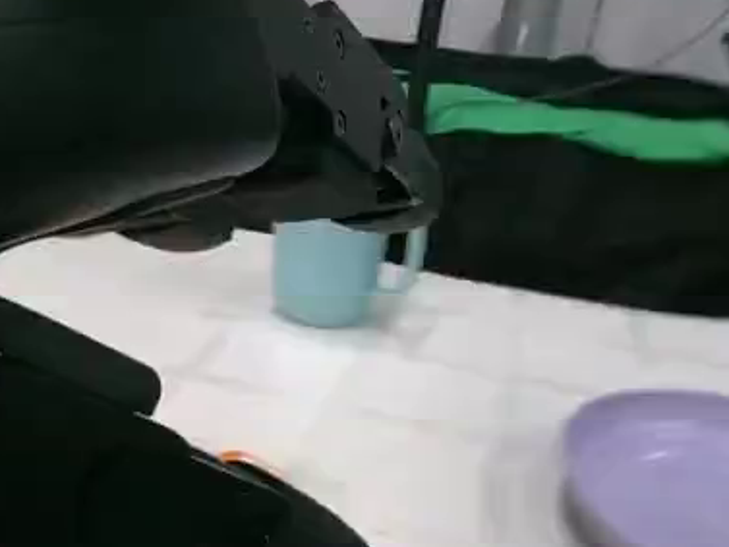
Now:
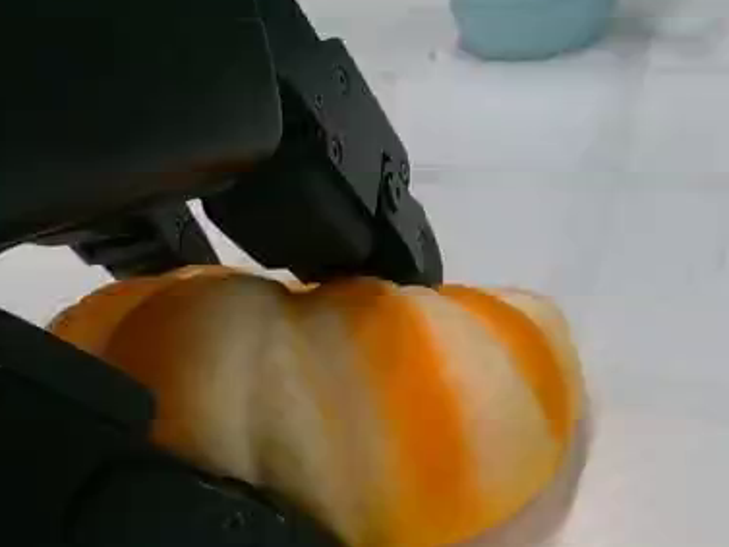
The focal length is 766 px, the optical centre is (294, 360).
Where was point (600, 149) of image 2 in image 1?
[340, 390]
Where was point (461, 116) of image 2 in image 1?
[266, 354]
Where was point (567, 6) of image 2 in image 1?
[339, 302]
